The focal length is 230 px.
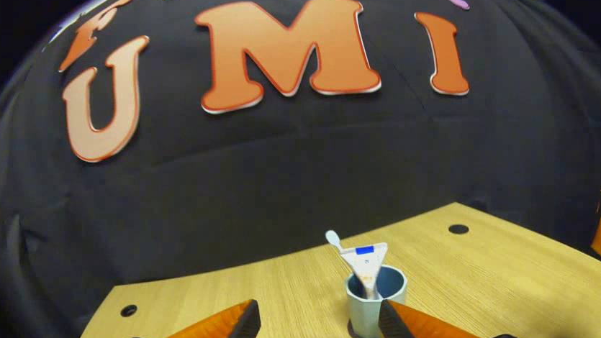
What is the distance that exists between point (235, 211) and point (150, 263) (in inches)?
11.74

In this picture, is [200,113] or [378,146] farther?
[378,146]

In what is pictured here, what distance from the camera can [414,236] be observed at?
0.506 m

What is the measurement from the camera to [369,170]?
0.528 meters

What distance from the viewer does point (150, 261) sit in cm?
45.5

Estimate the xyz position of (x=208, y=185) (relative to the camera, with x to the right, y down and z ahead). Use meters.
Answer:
(-0.191, 0.034, 0.449)

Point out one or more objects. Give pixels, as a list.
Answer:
- cup [375, 305]
- desktop [521, 267]
- dark coaster [358, 337]
- toothbrush [334, 239]
- toothpaste [368, 263]

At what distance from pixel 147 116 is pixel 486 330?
724mm

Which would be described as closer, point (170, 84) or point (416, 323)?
point (416, 323)

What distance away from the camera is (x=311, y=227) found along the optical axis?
52.1 centimetres

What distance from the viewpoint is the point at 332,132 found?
494mm

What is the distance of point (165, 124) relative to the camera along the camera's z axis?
396 millimetres

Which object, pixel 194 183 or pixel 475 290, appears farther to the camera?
pixel 194 183

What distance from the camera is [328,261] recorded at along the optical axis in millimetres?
510

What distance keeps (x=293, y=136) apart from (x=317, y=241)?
0.288 meters

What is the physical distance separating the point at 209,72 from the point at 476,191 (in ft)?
2.764

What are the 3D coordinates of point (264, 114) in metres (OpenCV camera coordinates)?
(-0.072, -0.126, 0.450)

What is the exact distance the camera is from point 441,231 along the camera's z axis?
49.2 cm
